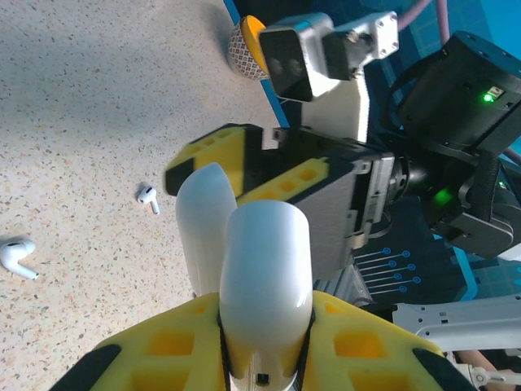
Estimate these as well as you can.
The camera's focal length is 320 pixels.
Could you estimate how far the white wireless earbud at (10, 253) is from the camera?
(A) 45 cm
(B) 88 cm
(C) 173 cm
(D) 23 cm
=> D
